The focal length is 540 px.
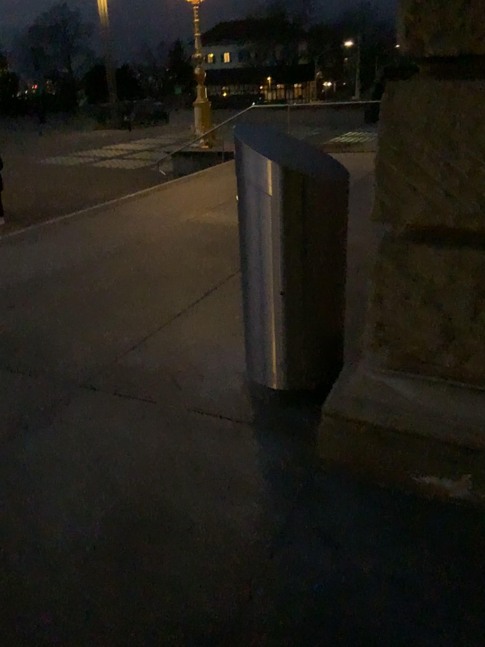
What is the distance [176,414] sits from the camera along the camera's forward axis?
2.56 meters

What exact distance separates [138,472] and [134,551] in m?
0.40

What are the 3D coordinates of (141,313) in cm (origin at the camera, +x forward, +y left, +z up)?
(369, 69, 2)

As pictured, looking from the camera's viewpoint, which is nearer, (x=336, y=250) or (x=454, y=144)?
(x=454, y=144)

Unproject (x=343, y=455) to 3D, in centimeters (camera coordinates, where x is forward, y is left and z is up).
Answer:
(213, -41, -55)

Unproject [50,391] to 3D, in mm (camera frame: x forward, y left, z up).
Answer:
(2805, 996, -393)

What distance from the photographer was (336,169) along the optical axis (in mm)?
2311

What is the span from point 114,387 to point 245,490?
1.06 metres

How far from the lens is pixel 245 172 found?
2285 mm

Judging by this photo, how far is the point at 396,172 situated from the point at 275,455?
4.01 ft

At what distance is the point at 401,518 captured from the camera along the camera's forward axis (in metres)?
1.92

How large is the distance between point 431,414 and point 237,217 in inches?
45.0

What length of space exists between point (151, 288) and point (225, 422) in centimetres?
186

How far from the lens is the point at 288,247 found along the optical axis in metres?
2.29

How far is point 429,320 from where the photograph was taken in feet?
6.26

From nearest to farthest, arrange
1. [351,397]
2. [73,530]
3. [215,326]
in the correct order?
[73,530]
[351,397]
[215,326]

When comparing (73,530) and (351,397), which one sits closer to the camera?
(73,530)

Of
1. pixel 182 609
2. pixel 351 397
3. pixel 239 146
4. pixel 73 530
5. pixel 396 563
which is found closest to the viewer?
pixel 182 609

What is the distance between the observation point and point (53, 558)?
1.81 meters

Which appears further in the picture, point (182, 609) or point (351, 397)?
point (351, 397)

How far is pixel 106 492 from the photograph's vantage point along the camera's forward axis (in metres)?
2.09

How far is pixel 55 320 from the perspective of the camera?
3629mm

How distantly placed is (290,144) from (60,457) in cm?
167
